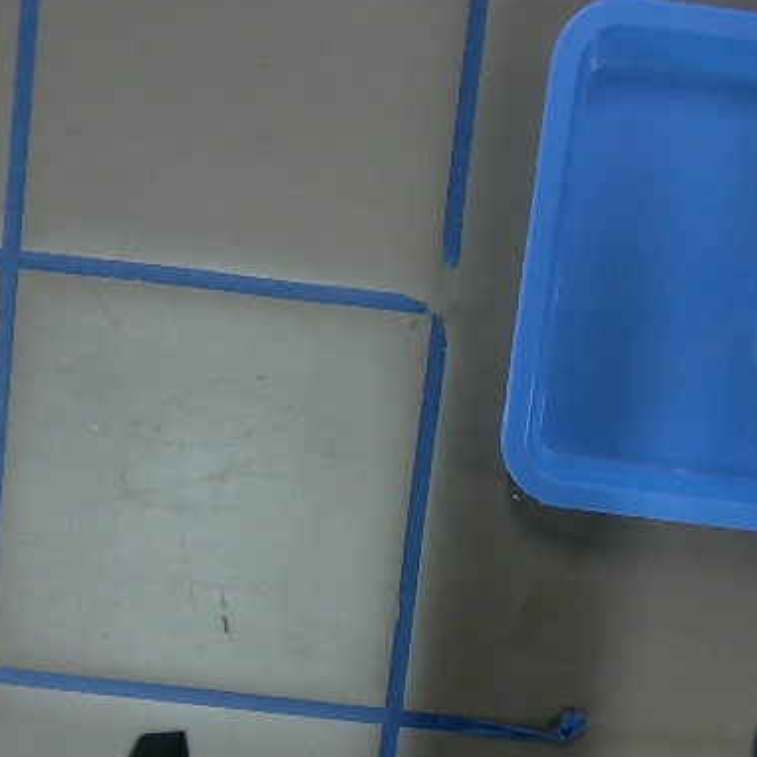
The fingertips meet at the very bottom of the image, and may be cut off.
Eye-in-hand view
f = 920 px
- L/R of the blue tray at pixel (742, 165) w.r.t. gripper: right
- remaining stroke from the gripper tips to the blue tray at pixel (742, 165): 0.361 m
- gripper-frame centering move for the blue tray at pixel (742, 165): 0.172 m to the right; 0.154 m up
